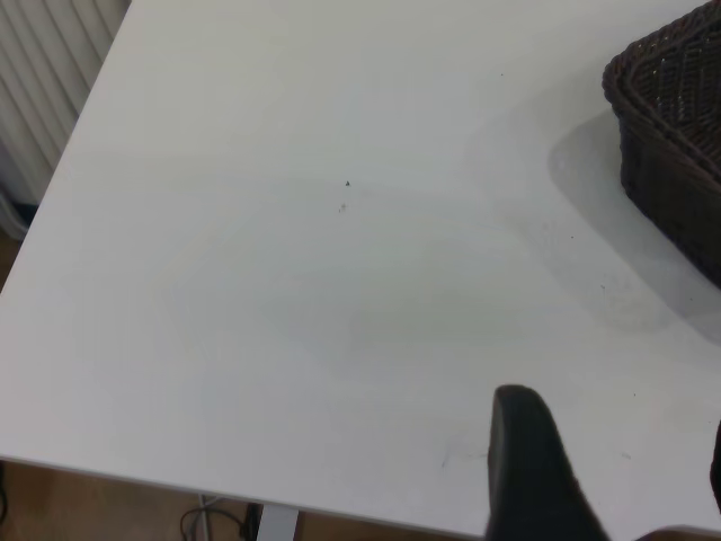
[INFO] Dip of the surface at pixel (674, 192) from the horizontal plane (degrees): 77°
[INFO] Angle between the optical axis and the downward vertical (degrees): 29°
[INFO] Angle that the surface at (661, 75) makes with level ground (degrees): 64°
